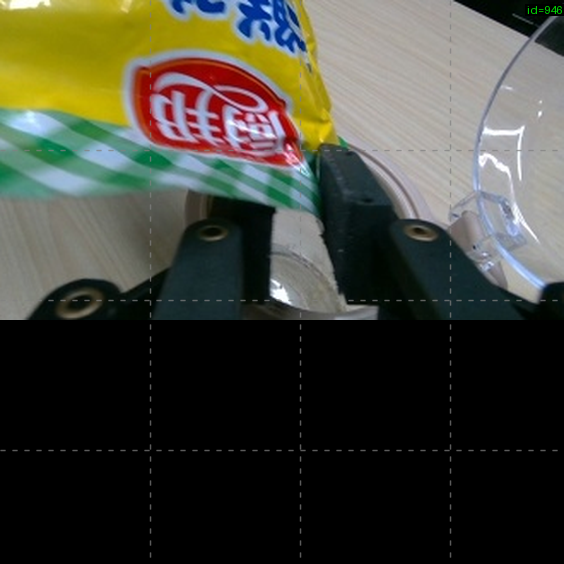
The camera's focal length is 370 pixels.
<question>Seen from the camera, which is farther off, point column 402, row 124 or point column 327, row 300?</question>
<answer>point column 402, row 124</answer>
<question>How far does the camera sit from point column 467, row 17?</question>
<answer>18.7 inches</answer>
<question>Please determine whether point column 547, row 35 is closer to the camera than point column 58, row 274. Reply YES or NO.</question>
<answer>YES</answer>
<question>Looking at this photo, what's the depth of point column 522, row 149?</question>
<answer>4.6 inches</answer>
